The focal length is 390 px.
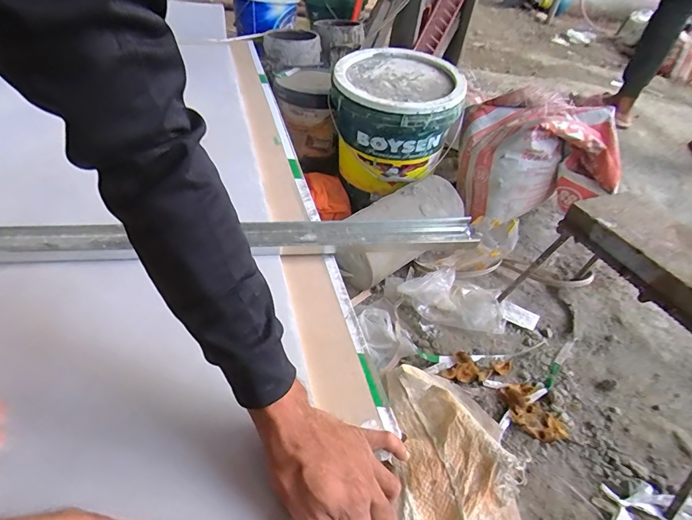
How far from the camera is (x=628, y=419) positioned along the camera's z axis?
0.657 metres

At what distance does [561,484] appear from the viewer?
576 mm

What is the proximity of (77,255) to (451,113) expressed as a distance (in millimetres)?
727

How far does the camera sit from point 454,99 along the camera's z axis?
838 mm

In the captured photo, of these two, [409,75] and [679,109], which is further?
[679,109]

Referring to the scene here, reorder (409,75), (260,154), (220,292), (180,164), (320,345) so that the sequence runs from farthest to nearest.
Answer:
(409,75) → (260,154) → (320,345) → (220,292) → (180,164)

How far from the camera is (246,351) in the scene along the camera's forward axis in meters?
0.295

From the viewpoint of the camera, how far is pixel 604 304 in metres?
0.860

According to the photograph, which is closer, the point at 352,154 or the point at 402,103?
the point at 402,103

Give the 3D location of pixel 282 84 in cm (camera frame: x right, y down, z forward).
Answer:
(-17.1, -47.1, 105.4)

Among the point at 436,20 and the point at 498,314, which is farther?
the point at 436,20

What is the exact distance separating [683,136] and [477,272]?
150.9 centimetres

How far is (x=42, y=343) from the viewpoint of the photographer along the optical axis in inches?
16.36

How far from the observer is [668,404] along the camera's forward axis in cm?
68.1

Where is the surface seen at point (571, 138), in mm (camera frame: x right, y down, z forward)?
(488, -262, 849)

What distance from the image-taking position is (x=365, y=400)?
1.336ft

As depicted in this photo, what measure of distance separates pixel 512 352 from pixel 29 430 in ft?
2.398

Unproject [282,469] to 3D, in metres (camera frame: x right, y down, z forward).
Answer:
(-0.050, 0.166, 0.310)

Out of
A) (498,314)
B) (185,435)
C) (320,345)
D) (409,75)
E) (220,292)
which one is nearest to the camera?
(220,292)

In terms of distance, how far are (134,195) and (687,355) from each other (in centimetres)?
97.9

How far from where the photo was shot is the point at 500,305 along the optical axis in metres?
0.833

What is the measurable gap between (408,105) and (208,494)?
75.0 centimetres

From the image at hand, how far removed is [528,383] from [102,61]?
75.8cm
